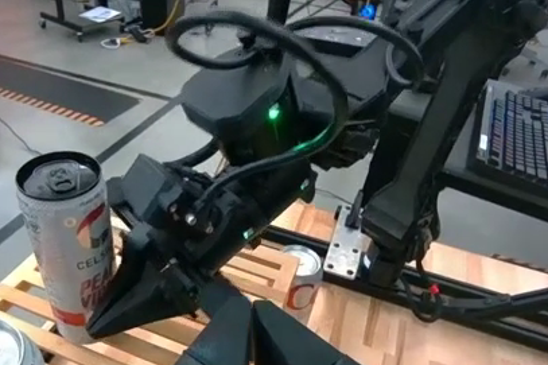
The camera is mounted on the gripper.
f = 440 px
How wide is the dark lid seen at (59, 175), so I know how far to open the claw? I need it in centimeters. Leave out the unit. 5.2
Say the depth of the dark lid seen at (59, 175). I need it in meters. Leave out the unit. 0.290
